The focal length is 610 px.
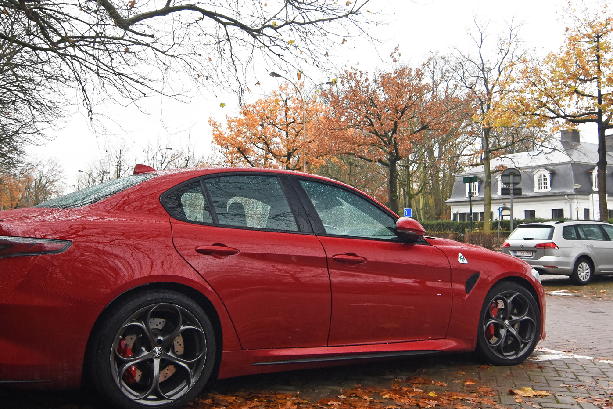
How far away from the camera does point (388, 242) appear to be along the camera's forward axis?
15.2 ft

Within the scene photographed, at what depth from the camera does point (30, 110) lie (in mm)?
16558

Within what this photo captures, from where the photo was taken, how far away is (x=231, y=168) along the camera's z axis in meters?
4.41

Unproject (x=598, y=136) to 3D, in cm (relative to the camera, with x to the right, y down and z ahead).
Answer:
(1221, -287, 2573)

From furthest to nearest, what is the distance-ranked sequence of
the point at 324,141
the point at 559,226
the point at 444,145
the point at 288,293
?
the point at 444,145
the point at 324,141
the point at 559,226
the point at 288,293

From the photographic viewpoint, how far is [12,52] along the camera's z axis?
12317mm

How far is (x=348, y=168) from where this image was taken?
48.7 m

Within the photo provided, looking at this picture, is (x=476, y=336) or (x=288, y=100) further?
(x=288, y=100)

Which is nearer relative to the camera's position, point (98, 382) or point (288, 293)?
point (98, 382)

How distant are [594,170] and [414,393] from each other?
58908 millimetres

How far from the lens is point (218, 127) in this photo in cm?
4652

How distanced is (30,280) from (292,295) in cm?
159

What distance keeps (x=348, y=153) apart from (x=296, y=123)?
28.6 feet

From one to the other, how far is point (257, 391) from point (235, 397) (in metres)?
0.21

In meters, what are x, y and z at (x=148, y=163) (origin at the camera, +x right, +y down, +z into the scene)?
(-13.80, -3.65, 52.67)

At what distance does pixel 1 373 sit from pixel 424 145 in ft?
120

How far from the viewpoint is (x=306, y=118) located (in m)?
41.8

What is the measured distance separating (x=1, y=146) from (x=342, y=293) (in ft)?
67.3

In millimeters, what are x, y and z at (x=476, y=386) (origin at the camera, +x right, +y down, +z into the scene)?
(1228, 1305, 4530)

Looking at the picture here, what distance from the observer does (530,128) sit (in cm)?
3296

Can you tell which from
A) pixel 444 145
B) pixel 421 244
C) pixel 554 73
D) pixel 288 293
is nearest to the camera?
pixel 288 293

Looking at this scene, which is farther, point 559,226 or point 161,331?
point 559,226

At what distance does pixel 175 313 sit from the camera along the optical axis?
3625 millimetres
